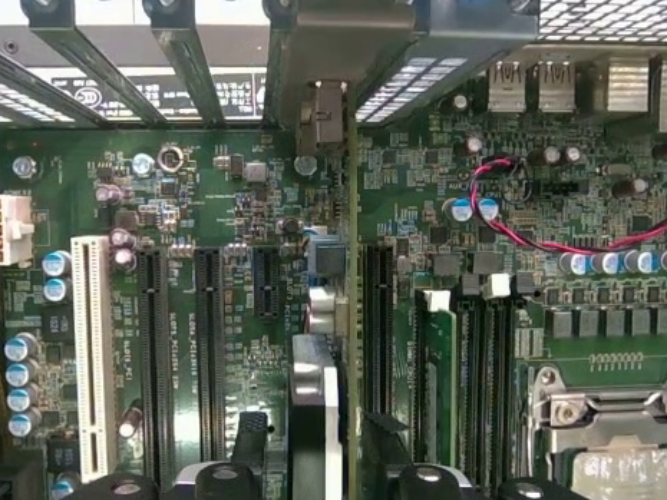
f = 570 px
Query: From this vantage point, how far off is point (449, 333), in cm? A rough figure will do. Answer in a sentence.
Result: Point (449, 333) has a depth from the camera of 19 cm.
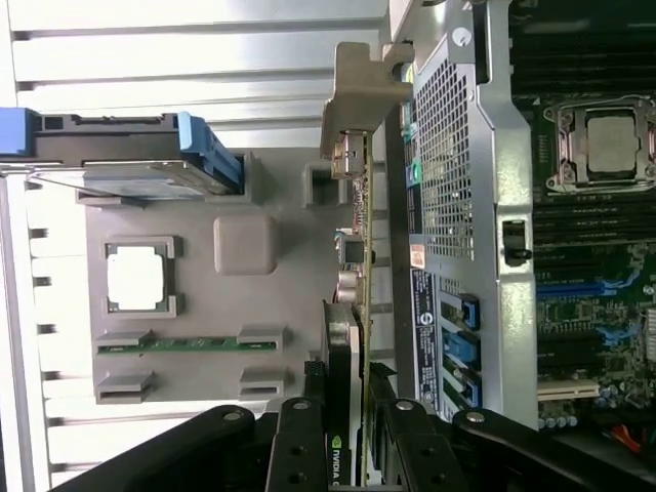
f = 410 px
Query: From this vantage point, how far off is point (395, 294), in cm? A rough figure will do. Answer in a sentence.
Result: Point (395, 294) has a depth from the camera of 33 cm.
